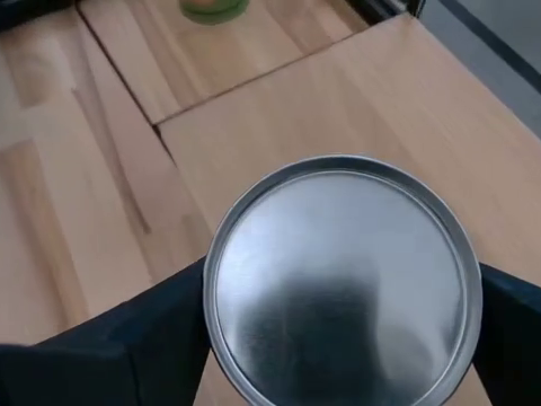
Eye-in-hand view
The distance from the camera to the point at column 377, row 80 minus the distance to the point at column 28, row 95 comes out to -0.087m.
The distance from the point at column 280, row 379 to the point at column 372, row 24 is 0.322m.
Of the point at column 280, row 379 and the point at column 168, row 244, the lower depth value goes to the point at column 280, row 379.
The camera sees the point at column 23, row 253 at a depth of 0.266m.
